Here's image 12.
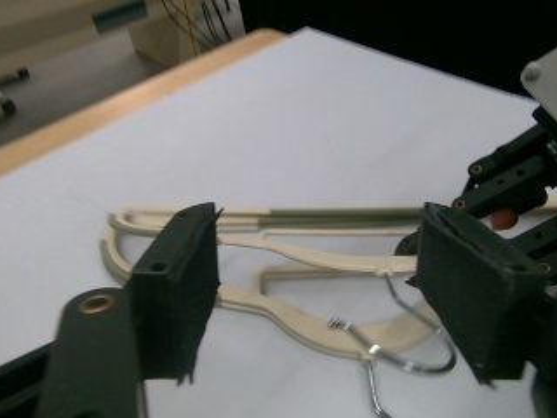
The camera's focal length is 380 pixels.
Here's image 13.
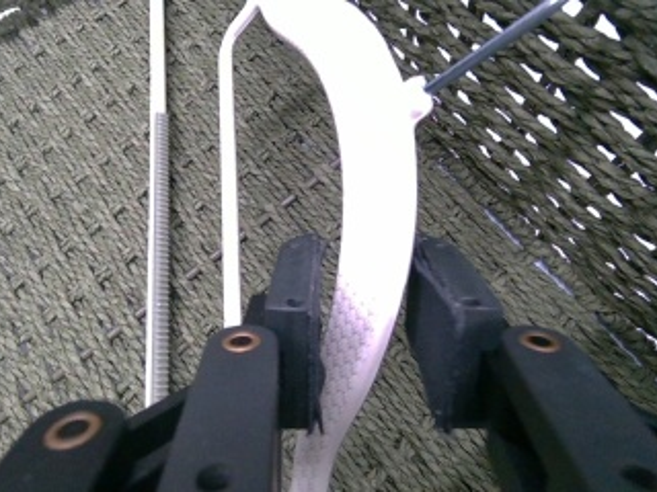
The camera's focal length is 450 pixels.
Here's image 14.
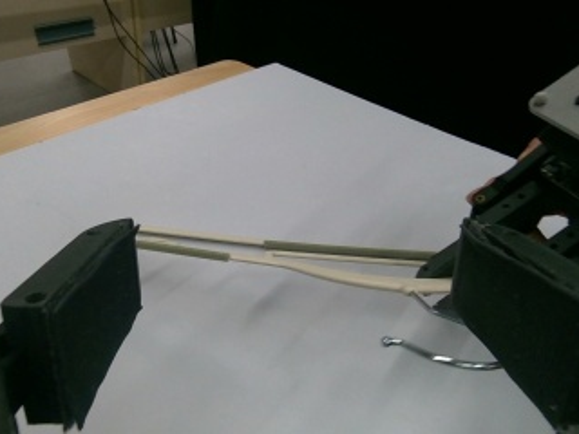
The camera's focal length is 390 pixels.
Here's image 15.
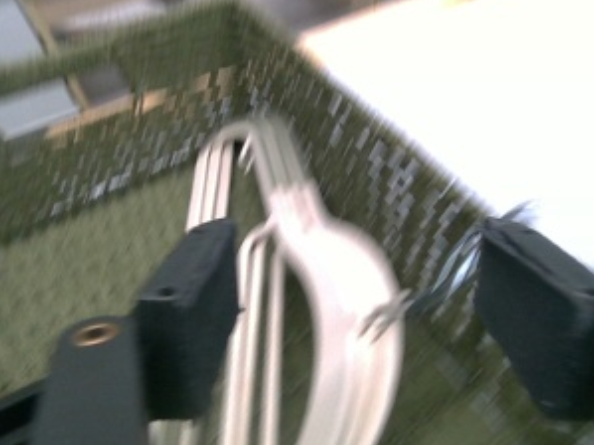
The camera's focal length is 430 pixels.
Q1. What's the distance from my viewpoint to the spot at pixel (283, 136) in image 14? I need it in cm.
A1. 48 centimeters

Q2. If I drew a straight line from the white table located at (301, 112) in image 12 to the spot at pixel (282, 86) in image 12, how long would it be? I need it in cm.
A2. 7 centimeters

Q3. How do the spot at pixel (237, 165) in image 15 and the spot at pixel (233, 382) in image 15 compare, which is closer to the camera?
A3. the spot at pixel (233, 382) in image 15

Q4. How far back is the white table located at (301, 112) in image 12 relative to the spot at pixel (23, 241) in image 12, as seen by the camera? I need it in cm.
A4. 12 centimeters

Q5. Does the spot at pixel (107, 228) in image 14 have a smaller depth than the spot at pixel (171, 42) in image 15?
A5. yes

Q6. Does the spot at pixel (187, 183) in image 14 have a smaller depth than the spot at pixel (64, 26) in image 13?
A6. no

